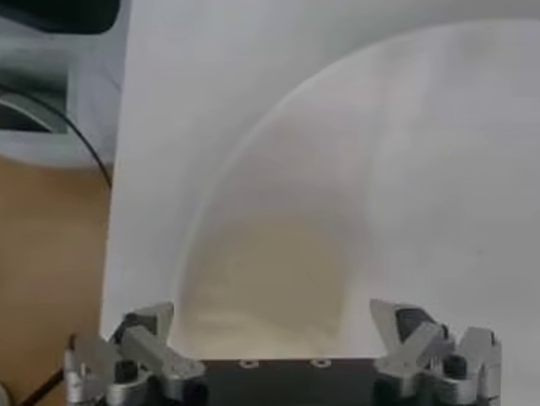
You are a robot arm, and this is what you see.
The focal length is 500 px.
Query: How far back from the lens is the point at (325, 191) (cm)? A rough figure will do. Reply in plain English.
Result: The distance from the camera to the point at (325, 191) is 26 cm.
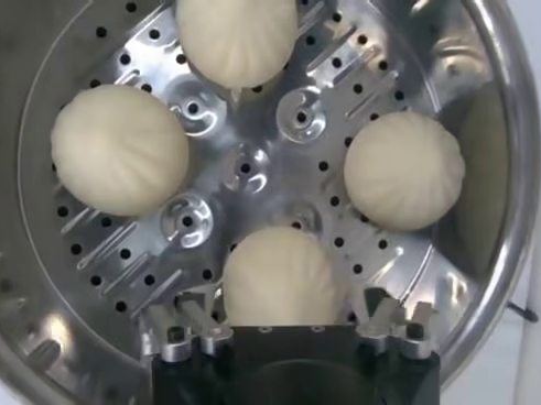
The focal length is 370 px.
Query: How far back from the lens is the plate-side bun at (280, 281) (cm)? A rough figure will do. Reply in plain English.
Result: The distance from the camera to the plate-side bun at (280, 281) is 21 cm.
